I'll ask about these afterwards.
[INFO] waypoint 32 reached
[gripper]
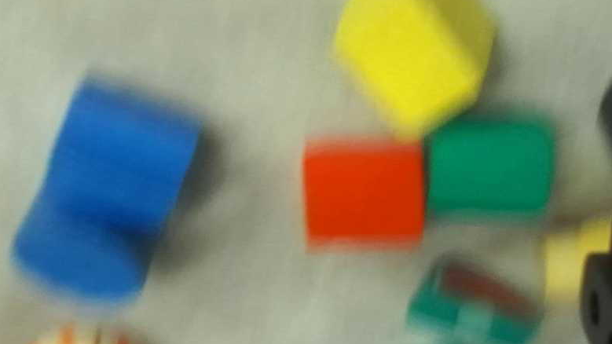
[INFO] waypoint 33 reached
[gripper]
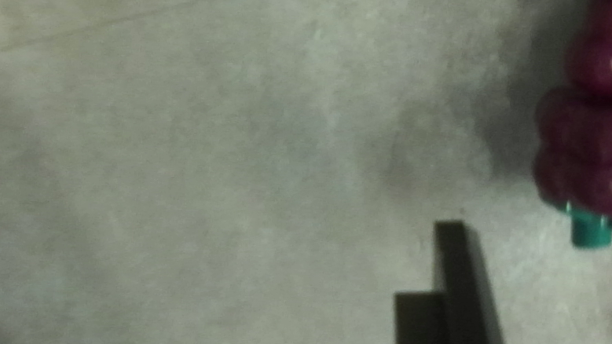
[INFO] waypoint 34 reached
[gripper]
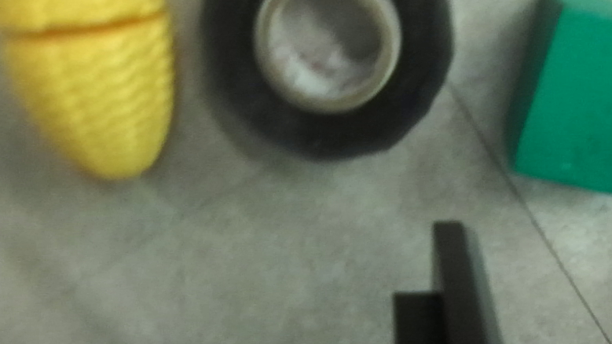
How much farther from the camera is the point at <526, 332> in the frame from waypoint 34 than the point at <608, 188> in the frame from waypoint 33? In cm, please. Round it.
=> 5 cm.
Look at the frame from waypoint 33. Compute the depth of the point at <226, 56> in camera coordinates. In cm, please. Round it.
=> 24 cm.
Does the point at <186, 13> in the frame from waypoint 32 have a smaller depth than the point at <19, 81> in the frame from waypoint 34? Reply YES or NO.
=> NO.
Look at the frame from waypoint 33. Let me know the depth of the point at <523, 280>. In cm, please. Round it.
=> 26 cm.
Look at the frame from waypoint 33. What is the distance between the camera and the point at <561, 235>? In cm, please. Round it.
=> 25 cm.
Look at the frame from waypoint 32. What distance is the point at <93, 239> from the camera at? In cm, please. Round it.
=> 27 cm.
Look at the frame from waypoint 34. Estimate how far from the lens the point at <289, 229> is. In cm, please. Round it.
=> 24 cm.
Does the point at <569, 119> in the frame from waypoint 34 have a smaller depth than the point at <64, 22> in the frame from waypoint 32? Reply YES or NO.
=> YES.
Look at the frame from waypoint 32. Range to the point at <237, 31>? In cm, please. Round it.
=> 28 cm.
